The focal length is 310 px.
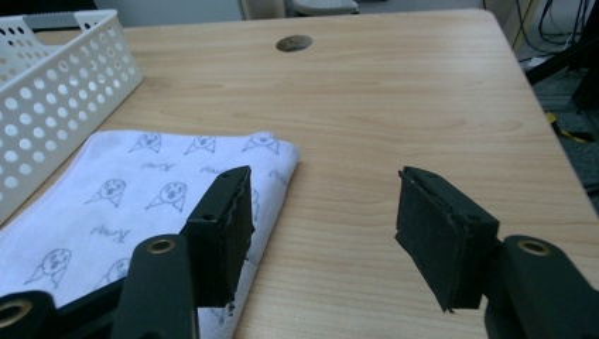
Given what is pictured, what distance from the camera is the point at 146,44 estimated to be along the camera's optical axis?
473 millimetres

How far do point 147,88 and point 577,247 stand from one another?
425 mm

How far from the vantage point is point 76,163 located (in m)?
0.249

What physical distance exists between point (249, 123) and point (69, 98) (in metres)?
0.174

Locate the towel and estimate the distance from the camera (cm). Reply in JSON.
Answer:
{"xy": [133, 191], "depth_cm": 22.0}

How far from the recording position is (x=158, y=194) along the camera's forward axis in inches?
8.42

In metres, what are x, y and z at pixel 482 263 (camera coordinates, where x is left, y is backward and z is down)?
(-0.042, -0.069, 0.021)

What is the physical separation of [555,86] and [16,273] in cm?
159.4

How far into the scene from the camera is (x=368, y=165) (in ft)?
0.785

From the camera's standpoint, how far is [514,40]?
1.295 m

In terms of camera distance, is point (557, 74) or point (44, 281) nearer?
point (44, 281)

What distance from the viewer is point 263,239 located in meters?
0.192

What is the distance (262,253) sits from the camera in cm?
19.0

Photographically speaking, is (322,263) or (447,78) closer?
(322,263)

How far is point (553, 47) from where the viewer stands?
1318mm

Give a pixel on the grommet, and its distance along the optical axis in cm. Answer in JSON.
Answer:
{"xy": [295, 43], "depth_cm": 40.5}

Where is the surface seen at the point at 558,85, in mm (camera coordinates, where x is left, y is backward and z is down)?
(-1017, -1192, -328)

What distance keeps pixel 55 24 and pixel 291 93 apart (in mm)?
302

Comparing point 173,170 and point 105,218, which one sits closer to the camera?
point 105,218
